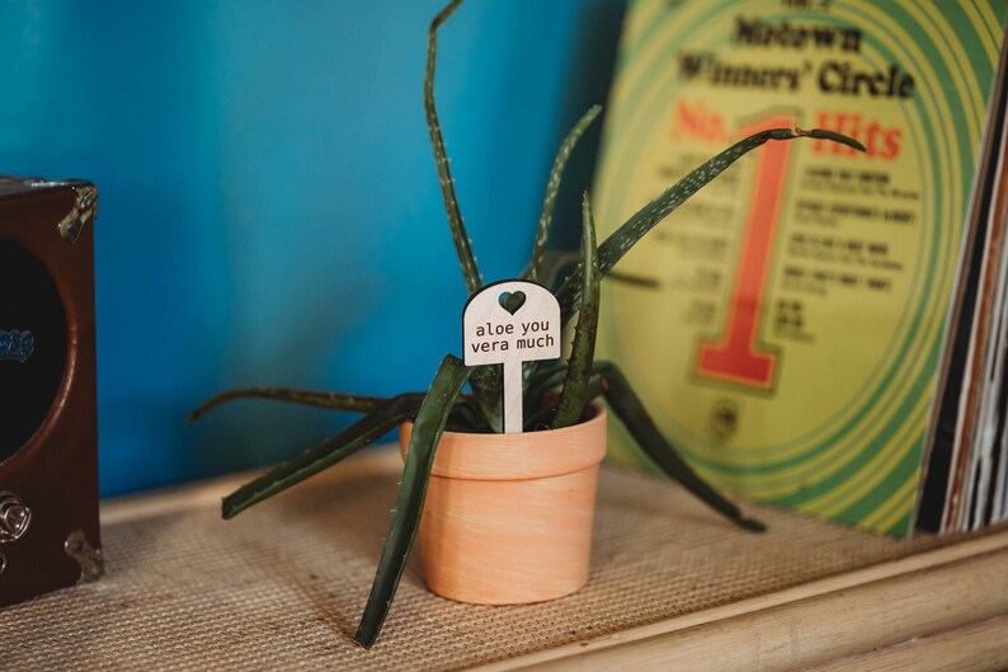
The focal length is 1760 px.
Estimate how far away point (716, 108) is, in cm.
104.6
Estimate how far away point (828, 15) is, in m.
1.00
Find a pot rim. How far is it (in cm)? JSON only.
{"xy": [518, 450], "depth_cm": 82.8}
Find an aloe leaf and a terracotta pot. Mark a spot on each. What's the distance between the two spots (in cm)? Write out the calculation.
Aloe leaf: at (673, 202), depth ≈ 83.0 cm
Terracotta pot: at (510, 512), depth ≈ 83.8 cm
Difference in the image plane ≈ 16.6 cm
Depth difference = 83.8 − 83.0 = 0.8 cm
Total distance = √(difference in the image plane² + depth difference²) = √(16.6² + 0.8²) = 16.6 cm
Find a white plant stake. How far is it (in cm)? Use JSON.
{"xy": [510, 334], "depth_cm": 82.1}
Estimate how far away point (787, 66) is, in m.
1.02
